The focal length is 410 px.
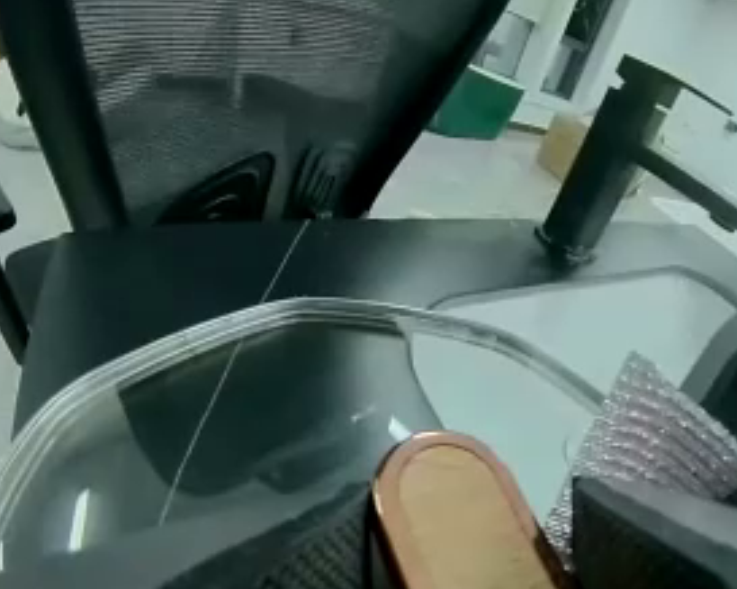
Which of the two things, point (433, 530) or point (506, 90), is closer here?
point (433, 530)

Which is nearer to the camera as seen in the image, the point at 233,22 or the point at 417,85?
the point at 233,22

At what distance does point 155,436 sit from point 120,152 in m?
0.193

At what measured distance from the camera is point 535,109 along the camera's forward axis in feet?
12.337

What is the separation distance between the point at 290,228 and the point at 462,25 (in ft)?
1.117

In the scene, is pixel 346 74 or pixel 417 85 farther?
pixel 417 85

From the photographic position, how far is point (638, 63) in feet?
0.797

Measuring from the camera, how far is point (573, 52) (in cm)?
360.4

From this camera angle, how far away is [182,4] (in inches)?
8.12

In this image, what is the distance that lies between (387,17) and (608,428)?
376 millimetres

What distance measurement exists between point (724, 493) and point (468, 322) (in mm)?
164

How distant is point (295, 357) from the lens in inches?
8.01

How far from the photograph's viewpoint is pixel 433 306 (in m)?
0.258

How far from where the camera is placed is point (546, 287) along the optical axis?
1.003ft

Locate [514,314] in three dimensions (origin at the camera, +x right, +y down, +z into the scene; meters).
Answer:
(0.102, 0.015, 0.274)

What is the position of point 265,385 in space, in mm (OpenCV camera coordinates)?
(-48, 41, 190)

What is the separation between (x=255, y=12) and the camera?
0.246m
